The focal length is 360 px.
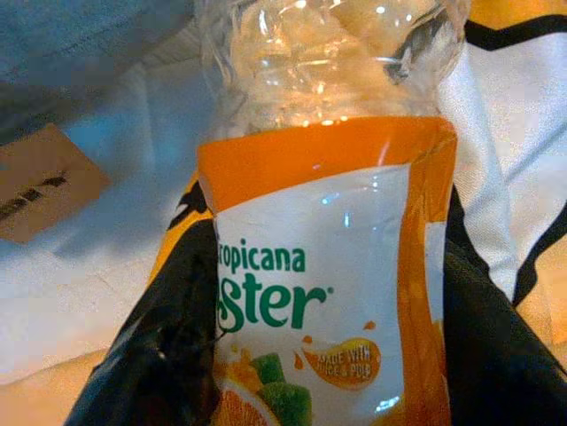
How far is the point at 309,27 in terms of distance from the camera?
0.067 metres

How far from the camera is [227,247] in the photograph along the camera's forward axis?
67 millimetres

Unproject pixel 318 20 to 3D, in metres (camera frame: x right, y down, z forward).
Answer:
(0.007, -0.036, 0.067)

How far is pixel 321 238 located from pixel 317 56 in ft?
0.112

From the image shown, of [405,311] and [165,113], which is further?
[165,113]

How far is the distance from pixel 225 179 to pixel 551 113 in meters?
0.126

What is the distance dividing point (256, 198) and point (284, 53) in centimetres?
2.8

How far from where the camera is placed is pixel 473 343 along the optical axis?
0.062 metres

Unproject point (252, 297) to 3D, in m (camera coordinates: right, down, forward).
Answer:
(-0.005, 0.015, 0.064)

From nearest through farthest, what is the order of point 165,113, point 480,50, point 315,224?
point 315,224, point 480,50, point 165,113

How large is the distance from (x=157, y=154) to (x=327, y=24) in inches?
4.55

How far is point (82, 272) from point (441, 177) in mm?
149

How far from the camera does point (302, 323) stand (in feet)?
0.203

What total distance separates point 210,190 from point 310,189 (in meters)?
0.020

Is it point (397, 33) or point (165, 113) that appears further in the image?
point (165, 113)

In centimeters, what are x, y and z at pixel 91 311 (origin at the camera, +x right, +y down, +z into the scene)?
(-8.0, 4.2, 15.3)

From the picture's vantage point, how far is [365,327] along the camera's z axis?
0.061 m

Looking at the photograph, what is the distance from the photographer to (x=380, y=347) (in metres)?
0.061

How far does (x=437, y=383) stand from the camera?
0.205 ft

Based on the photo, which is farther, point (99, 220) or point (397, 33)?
point (99, 220)

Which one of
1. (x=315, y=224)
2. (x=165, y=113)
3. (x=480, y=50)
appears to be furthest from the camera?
(x=165, y=113)

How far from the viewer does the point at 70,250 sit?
0.156 metres

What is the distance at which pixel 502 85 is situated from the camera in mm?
130
